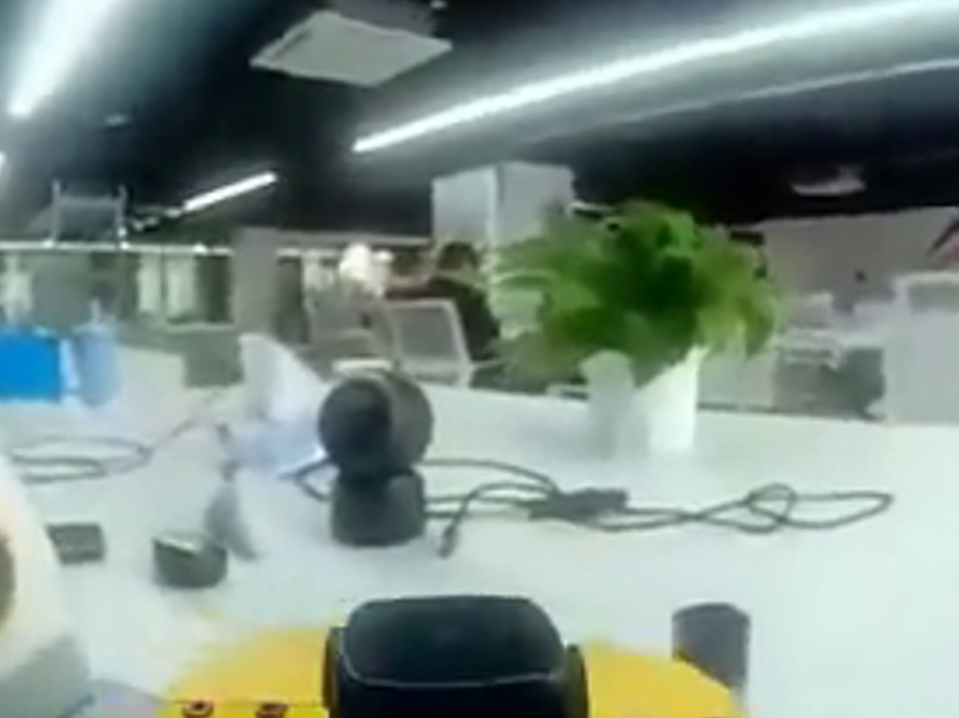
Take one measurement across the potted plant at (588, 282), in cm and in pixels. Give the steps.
Physical size: about 25.8 cm
Edge pixels: (529, 239), (698, 363)
Size in pixels = sqrt((698 - 529)^2 + (363 - 239)^2) = 210 px
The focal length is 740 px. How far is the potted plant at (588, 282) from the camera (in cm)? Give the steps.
Distance = focal length * physical size / size in pixels = 740 * 25.8 / 210 = 90.9 cm
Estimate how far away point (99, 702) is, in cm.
14.1
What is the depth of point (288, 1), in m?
3.535
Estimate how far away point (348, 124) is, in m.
5.167
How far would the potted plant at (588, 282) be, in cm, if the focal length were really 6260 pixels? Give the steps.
Distance = focal length * physical size / size in pixels = 6260 * 25.8 / 210 = 769.1 cm
